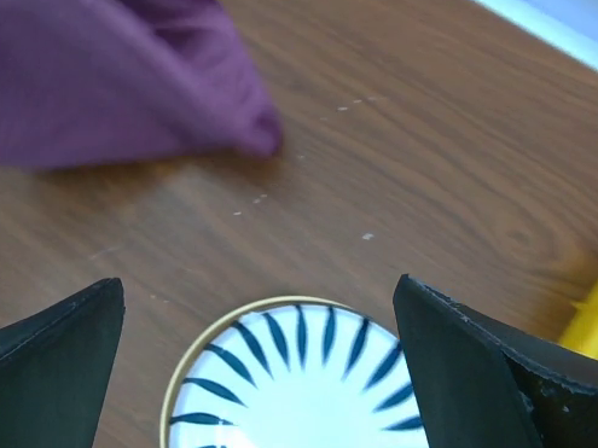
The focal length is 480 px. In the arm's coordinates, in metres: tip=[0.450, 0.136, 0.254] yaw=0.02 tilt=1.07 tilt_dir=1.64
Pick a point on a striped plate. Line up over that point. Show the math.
Striped plate: at (301, 417)
Spot straight below the gripper: (282, 308)
Error right in the image ≈ 0.013 m
Error up in the image ≈ -0.078 m
Image right, in the arm's axes = (cos(yaw), sin(yaw)) = (cos(0.02), sin(0.02)) = (1.000, 0.020)
Image up, in the arm's axes = (-sin(yaw), cos(yaw)) = (-0.020, 1.000)
Move = error right · image right + error up · image up = 0.013 · (1.000, 0.020) + (-0.078) · (-0.020, 1.000) = (0.015, -0.078) m
Goal = tip + move = (0.450, 0.136) + (0.015, -0.078) = (0.465, 0.058) m
Distance to move = √(0.015² + (-0.078)²) = 0.079 m
Lined up before moving (within 0.02 m)? 0.079 ≥ 0.02, so no
